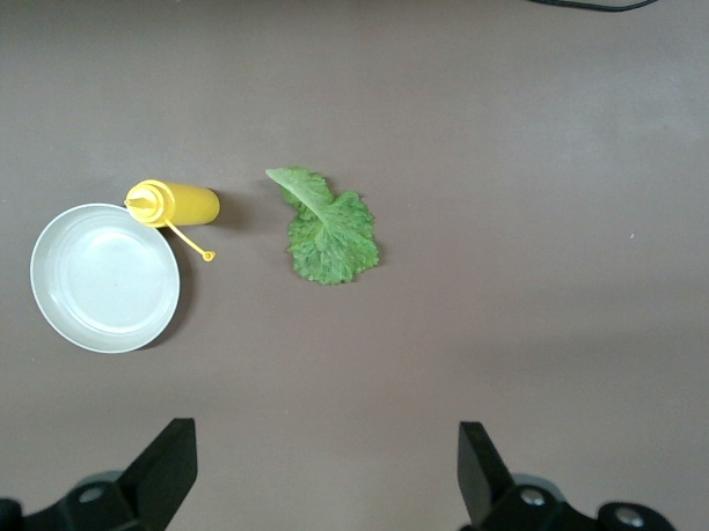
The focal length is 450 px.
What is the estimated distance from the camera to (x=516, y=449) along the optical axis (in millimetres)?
609

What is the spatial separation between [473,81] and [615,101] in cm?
17.7

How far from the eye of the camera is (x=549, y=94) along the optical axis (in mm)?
547

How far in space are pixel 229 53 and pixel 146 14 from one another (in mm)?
115

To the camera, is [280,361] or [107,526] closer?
[107,526]

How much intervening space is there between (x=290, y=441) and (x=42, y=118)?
0.542 metres

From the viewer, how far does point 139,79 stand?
57.2 centimetres

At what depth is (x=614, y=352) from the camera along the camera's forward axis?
584 mm

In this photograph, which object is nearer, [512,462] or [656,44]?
[656,44]

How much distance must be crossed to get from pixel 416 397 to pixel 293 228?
281 mm

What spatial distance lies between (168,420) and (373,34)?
1.920 feet

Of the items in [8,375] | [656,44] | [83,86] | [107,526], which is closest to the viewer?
[107,526]

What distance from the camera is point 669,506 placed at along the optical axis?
607mm

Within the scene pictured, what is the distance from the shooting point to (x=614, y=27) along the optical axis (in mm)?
533

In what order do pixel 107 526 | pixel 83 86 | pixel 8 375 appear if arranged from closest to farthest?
pixel 107 526
pixel 83 86
pixel 8 375

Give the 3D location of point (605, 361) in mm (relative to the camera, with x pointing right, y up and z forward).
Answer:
(333, -128, 586)

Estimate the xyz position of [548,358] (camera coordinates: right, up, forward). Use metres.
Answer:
(0.258, -0.124, 0.590)

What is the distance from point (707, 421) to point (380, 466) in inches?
17.52

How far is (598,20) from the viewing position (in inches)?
20.97

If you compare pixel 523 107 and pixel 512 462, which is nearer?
pixel 523 107

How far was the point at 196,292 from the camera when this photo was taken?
23.82 inches

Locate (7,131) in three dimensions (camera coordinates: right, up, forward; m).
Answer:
(-0.454, 0.176, 0.590)

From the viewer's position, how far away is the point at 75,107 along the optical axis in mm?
581
